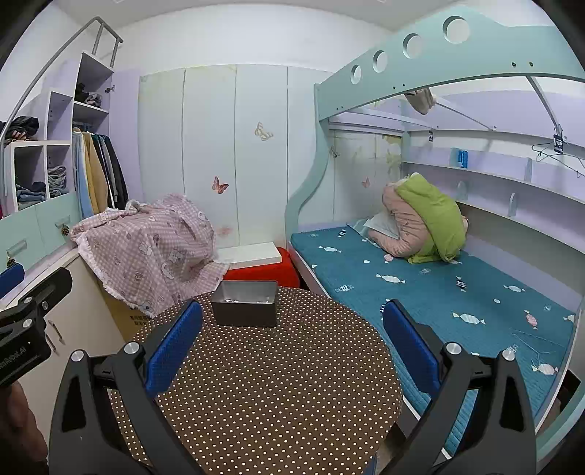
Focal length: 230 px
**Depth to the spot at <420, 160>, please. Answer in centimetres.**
Estimated at 169.7 centimetres.

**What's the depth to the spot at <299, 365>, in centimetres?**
That's 37.1 centimetres.

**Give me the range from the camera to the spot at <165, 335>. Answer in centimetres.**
Maybe 7.6 centimetres.

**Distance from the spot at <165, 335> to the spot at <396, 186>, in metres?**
That's roughly 1.592 metres.

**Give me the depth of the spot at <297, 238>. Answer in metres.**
1.758 metres from the camera.

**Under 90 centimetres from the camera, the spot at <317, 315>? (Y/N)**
Y

